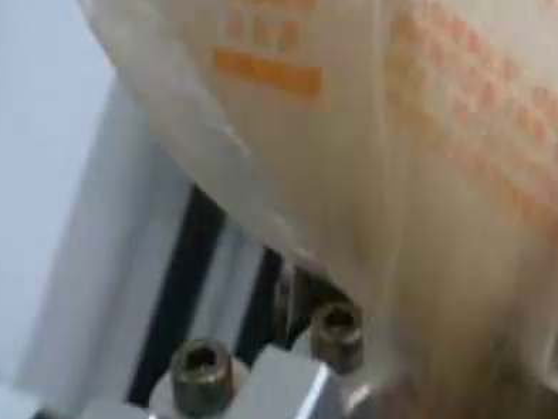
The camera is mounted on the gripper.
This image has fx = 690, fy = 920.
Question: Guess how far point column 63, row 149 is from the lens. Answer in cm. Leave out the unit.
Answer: 74.4

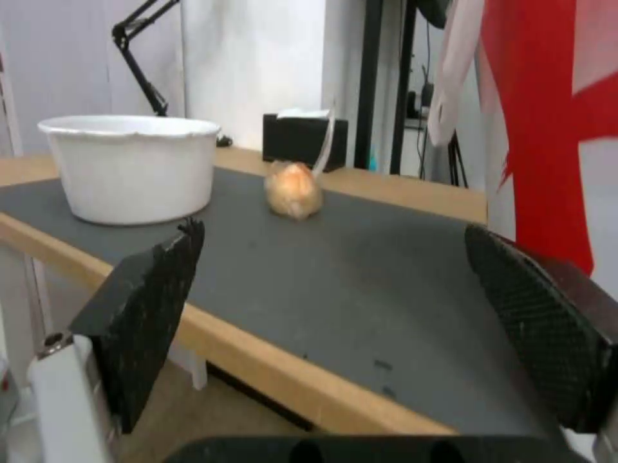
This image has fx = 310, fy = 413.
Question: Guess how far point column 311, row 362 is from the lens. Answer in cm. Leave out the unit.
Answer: 25.2

